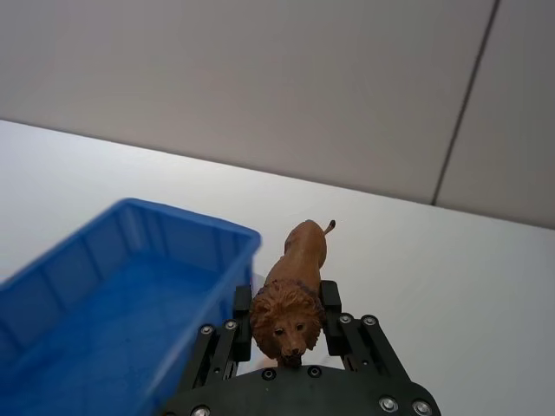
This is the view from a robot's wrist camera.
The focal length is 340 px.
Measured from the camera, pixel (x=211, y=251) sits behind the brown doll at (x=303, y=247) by 7.8 inches.
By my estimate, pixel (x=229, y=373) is 5.1 inches from the camera.
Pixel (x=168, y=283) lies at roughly 14.7 inches from the camera.
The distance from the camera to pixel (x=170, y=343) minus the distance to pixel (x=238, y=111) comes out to -9.4 inches.
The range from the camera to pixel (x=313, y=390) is 4.2 inches.
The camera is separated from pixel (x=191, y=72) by 21.5 inches.
